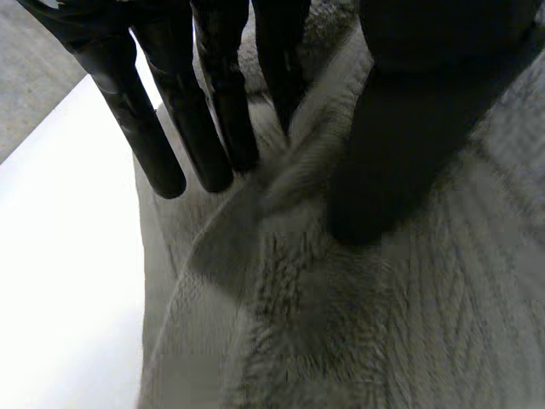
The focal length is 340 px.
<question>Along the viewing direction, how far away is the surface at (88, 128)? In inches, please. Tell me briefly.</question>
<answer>The surface at (88, 128) has a depth from the camera of 17.5 inches.</answer>
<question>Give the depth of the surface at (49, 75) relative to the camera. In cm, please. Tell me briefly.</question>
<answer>Along the camera's viewing axis, the surface at (49, 75) is 50.9 centimetres out.</answer>
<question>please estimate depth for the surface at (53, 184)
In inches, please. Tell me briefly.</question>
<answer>Seen from the camera, the surface at (53, 184) lies at a depth of 15.8 inches.</answer>
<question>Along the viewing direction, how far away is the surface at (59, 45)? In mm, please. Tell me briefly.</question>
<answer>In this image, the depth of the surface at (59, 45) is roughly 511 millimetres.</answer>
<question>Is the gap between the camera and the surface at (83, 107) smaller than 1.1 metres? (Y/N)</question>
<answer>Y</answer>
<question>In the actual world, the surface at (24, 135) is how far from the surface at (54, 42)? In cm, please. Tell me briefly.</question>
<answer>The Euclidean distance from the surface at (24, 135) to the surface at (54, 42) measures 15.1 centimetres.</answer>
